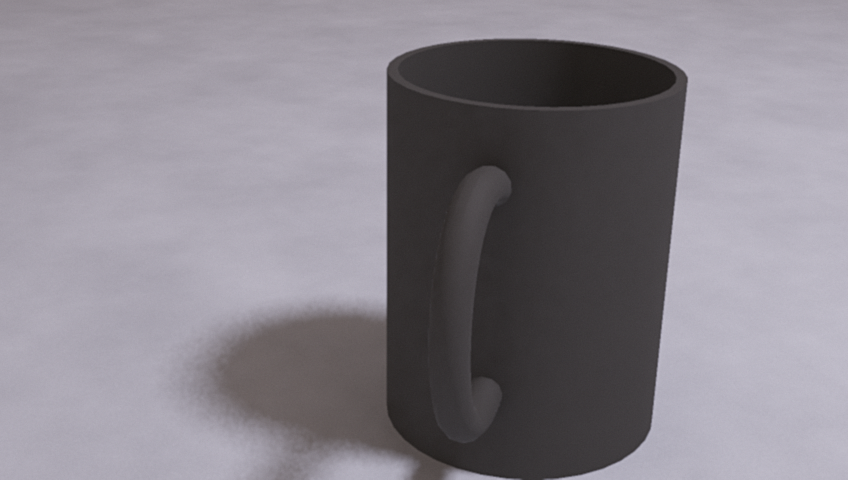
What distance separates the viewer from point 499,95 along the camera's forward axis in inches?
13.56

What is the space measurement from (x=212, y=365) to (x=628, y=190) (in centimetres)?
15.6

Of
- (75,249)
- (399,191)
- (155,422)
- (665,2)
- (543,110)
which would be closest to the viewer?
(543,110)

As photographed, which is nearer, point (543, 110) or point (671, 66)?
point (543, 110)

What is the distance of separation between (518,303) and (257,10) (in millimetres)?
689

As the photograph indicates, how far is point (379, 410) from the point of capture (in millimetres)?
339

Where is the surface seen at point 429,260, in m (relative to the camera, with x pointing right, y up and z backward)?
(0.001, -0.005, -0.294)

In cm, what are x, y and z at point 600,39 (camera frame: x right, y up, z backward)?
(13.2, 15.0, -83.6)

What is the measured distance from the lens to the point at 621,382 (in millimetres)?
304

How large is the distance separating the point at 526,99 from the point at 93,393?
16.2cm

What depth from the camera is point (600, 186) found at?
0.276 meters

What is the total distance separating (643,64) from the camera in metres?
0.322

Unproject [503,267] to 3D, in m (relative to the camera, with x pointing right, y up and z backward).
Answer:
(0.020, -0.007, -0.283)

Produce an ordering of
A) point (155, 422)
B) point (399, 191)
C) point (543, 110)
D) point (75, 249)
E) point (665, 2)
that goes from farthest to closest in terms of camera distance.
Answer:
point (665, 2) > point (75, 249) > point (155, 422) > point (399, 191) > point (543, 110)

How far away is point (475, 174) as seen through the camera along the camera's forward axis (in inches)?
10.36

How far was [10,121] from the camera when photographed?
2.024ft

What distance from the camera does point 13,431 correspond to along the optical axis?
325mm

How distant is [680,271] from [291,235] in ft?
0.524

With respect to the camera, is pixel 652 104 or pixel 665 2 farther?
pixel 665 2

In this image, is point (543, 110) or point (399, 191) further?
point (399, 191)

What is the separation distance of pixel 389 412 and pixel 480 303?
0.204 ft

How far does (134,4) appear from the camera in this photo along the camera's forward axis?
94.0 cm

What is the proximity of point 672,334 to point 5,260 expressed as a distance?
258mm
